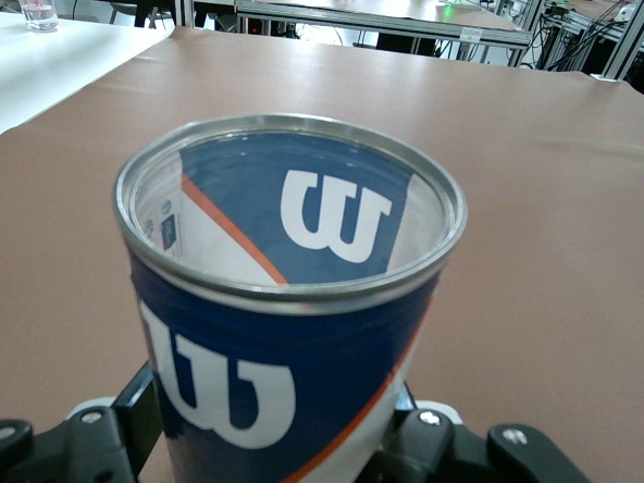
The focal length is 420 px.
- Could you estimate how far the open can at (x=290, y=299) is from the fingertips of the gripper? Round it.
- 10 centimetres
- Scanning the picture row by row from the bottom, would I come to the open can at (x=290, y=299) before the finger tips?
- no
